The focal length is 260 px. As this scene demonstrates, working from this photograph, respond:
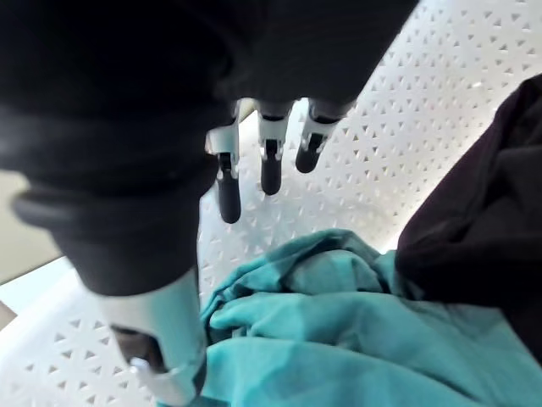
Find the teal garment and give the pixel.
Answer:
(339, 338)

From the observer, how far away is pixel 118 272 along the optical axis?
0.052 metres

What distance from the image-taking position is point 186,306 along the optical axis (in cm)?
6.4

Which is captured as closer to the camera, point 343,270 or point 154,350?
point 154,350

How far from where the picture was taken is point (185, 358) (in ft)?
0.222

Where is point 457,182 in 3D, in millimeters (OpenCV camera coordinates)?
(102, -17, 134)

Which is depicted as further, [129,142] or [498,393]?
[498,393]

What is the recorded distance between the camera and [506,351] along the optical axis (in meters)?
0.088

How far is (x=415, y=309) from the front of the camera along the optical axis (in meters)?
0.105

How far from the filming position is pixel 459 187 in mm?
132

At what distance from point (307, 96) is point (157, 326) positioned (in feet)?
0.225

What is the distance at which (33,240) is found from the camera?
0.616 ft

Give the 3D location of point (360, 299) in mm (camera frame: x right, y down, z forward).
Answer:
(42, 37, 110)

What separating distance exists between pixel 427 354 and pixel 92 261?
10.7 centimetres

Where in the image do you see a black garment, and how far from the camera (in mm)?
(474, 212), 119 mm

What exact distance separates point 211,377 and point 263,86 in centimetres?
11.4

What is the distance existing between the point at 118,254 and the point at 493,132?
19.5 cm

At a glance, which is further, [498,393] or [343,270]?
[343,270]

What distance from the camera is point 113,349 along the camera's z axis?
5.25 inches
